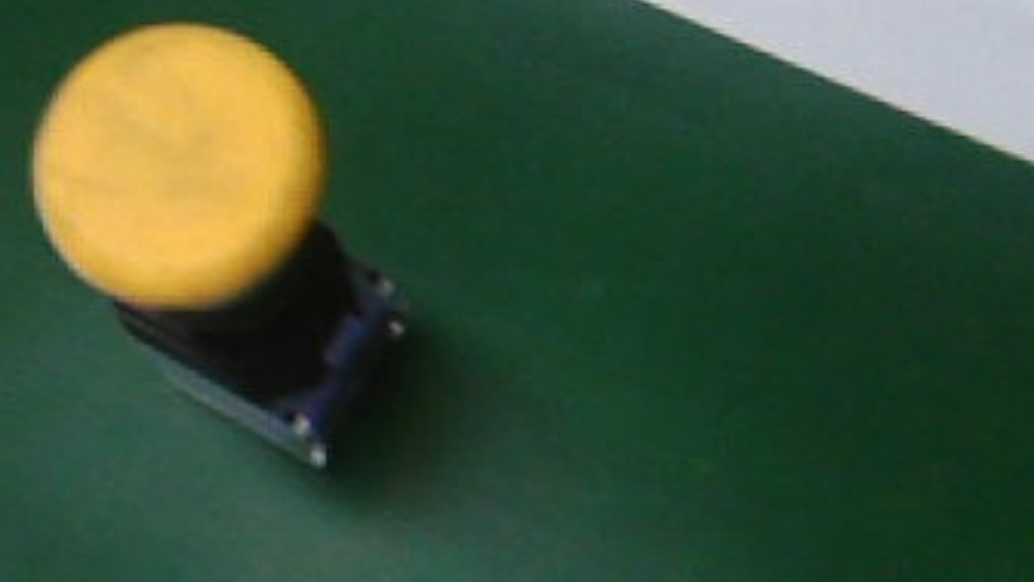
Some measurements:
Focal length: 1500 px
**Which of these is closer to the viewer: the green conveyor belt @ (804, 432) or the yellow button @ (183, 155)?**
The yellow button

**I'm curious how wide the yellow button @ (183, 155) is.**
3.5 centimetres

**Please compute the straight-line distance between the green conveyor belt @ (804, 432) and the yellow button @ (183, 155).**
11.6 centimetres

